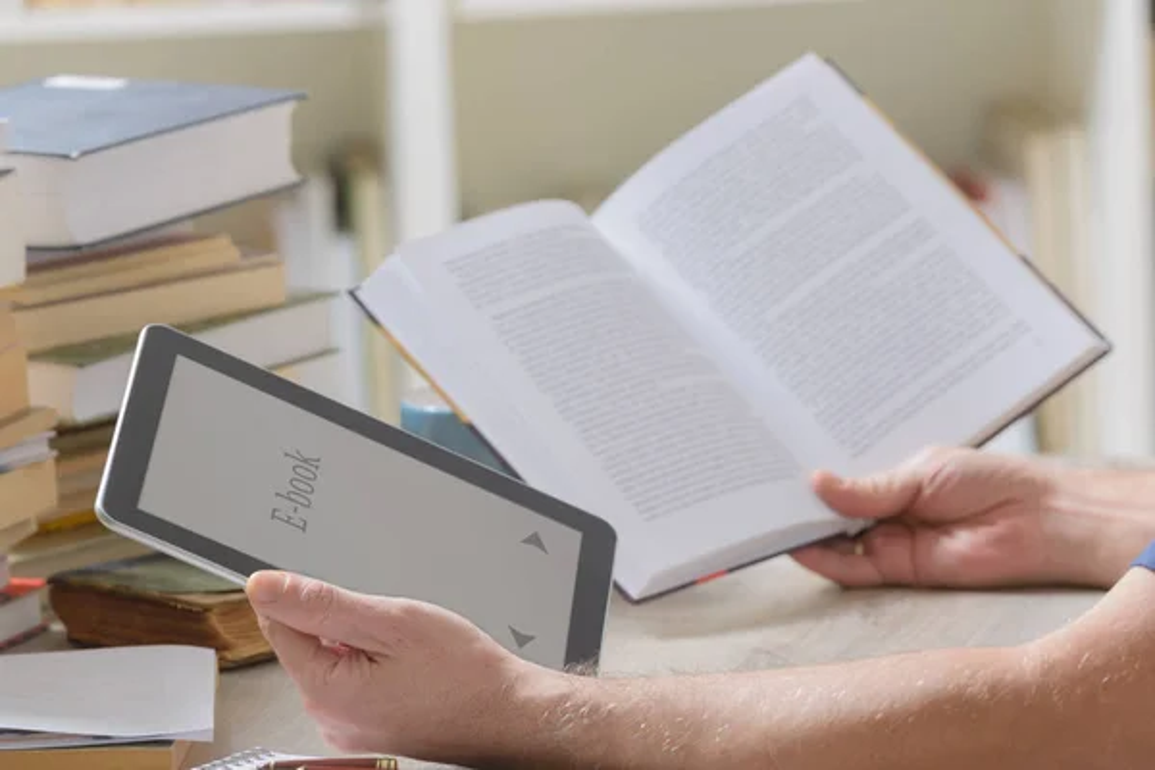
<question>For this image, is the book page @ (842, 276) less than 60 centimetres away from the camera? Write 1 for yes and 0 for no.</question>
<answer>0</answer>
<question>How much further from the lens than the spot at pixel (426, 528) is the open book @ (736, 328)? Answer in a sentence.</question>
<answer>Relative to the camera, the open book @ (736, 328) is deeper than the spot at pixel (426, 528) by 20.9 centimetres.</answer>
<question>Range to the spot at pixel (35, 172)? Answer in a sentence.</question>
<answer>The photo places the spot at pixel (35, 172) at a depth of 113.1 centimetres.</answer>
